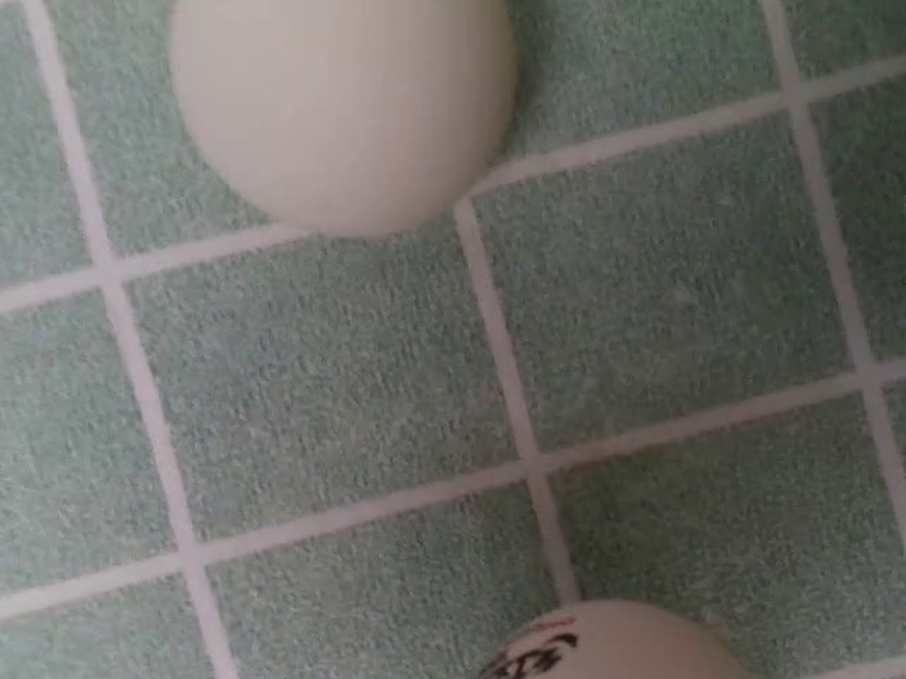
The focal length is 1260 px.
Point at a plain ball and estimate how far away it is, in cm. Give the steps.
Location: (344, 84)
Edge pixels: (177, 98), (515, 98)
Span in the image = 515 − 177 = 338 px
Physical span ≈ 4.0 cm
Depth = focal length × physical span ÷ span in the image = 1260 × 4.0 ÷ 338 = 14.9 cm
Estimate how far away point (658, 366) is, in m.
0.177
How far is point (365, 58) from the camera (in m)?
0.144
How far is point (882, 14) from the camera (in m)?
0.178
